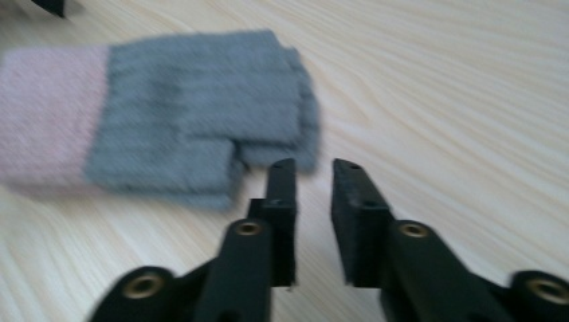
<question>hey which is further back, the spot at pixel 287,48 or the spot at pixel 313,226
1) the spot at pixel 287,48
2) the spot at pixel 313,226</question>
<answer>1</answer>
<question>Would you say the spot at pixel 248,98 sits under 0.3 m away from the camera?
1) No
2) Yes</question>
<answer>2</answer>
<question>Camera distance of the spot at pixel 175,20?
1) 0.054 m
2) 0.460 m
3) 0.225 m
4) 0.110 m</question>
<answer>3</answer>
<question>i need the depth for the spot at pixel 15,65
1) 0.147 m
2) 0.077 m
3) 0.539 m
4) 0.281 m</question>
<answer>1</answer>
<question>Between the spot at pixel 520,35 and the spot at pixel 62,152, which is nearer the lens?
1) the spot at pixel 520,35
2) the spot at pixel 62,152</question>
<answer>2</answer>
